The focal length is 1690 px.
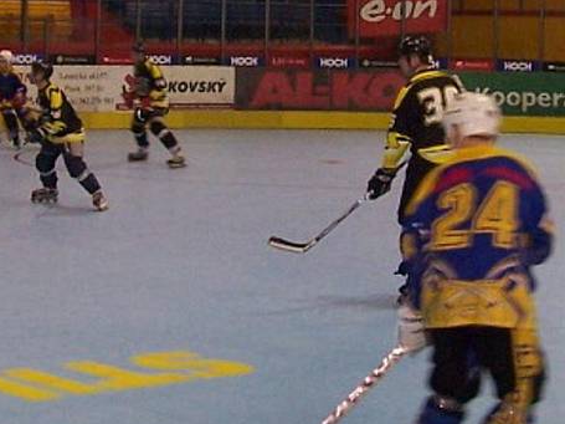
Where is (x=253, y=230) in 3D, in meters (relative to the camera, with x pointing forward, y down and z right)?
(15.53, 0.17, -0.26)

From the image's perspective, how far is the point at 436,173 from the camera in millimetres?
6149

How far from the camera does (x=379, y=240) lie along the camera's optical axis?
1512cm

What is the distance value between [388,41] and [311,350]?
24.6m

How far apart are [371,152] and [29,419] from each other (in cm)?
1883

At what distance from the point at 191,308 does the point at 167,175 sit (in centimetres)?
1044

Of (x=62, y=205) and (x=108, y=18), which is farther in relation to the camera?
(x=108, y=18)

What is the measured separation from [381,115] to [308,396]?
24.4 meters

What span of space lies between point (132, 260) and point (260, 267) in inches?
39.8

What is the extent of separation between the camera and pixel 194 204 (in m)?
17.7

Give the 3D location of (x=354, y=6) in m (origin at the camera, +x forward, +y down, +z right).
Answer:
(33.36, -4.02, 1.41)

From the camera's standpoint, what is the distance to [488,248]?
6.01 meters

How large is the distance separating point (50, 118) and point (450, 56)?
17495 millimetres

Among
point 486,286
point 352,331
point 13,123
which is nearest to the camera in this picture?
point 486,286

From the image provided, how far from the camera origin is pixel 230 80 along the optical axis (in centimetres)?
3204

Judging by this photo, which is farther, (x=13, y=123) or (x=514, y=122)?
(x=514, y=122)

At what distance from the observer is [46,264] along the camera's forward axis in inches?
510

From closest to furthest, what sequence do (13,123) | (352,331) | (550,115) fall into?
(352,331), (13,123), (550,115)

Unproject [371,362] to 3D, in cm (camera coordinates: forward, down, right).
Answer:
(927, 82, 49)

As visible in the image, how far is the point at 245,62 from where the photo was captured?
3204cm

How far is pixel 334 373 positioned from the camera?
8.92m

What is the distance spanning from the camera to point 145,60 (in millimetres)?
22497

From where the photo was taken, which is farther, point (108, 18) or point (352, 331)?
point (108, 18)
